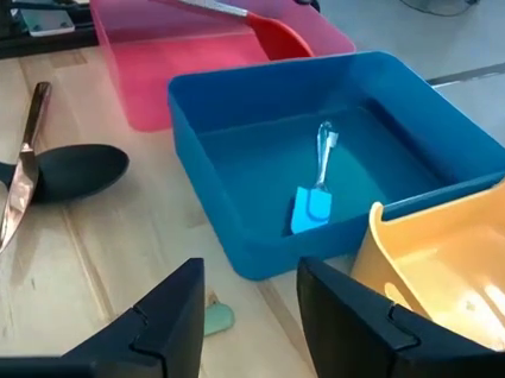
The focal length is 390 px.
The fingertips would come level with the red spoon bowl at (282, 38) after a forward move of 420 mm.
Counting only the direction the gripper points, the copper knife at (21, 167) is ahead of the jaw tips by 211 mm.
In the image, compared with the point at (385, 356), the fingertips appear higher.
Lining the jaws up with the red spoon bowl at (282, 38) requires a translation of 63 mm right and 87 mm up.
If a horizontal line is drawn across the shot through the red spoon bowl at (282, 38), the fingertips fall below it.
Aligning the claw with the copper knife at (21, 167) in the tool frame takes 173 mm left and 22 mm down.
